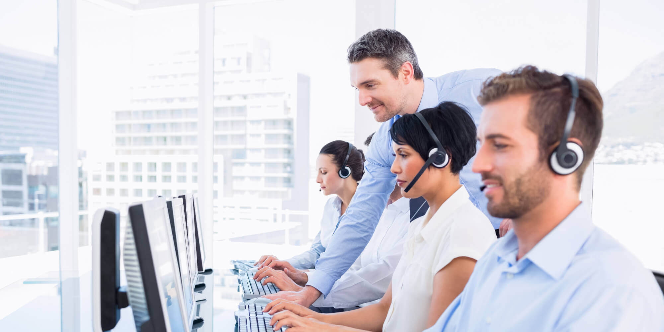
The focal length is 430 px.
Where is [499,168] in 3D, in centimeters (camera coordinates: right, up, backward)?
(28, 0, -72)

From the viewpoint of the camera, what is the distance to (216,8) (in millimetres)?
3746

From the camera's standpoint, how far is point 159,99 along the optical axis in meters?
8.98

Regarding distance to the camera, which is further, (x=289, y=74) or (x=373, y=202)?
(x=289, y=74)

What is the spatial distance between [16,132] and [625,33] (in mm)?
4779

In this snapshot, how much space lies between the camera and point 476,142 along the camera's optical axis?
4.04ft

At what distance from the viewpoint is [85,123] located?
14.3 ft

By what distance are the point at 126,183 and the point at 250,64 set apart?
10.8ft

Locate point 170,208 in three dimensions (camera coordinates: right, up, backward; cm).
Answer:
(-48, -13, -127)

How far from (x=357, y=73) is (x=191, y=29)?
306cm

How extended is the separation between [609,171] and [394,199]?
1.51 m

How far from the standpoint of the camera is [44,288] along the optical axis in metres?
2.00

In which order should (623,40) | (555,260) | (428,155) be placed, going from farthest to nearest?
(623,40) > (428,155) > (555,260)

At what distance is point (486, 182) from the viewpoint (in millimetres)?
750

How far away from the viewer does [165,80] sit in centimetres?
859

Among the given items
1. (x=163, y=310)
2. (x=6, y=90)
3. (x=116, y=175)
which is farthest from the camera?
(x=116, y=175)

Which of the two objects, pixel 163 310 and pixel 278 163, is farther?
pixel 278 163

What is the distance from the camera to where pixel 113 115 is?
9320 mm

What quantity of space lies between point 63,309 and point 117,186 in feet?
22.4

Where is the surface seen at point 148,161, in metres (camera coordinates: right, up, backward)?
(-3.76, 0.09, -8.81)

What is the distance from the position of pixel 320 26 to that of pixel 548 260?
5.99 m

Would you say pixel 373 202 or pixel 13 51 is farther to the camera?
pixel 13 51

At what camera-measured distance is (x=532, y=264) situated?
0.72 m
